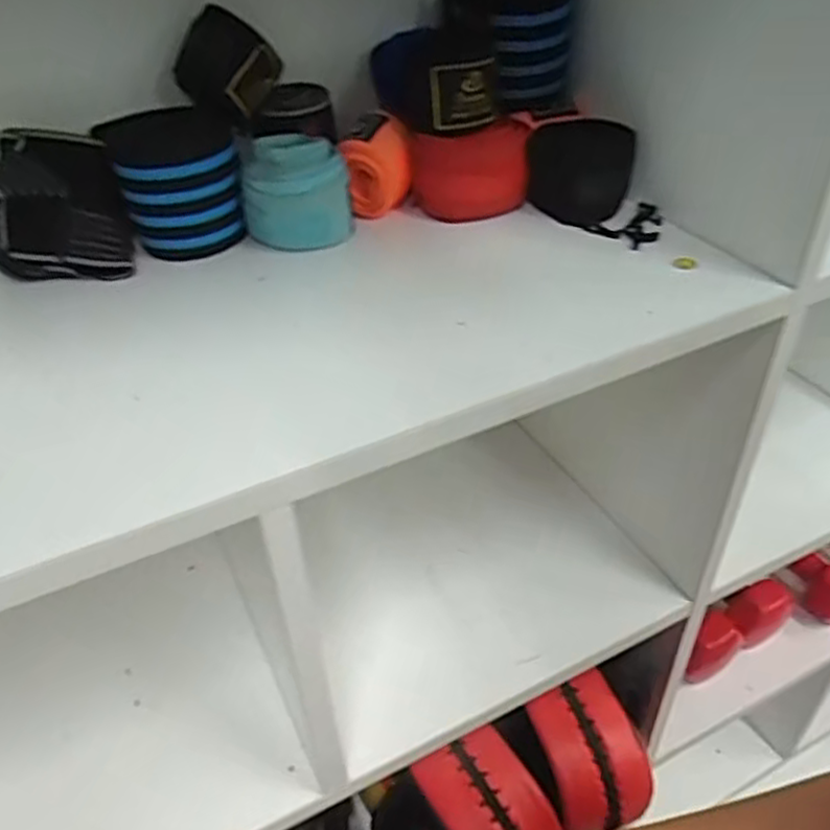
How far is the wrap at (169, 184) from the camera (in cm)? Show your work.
Edge pixels: (151, 110), (214, 254)
Actual size ≈ 10.7 cm
Apparent size = √((214 - 151)² + (254 - 110)²) = 157 px
Focal length ≈ 750 px
Depth = focal length × actual size / apparent size = 750 × 10.7 / 157 = 51.1 cm
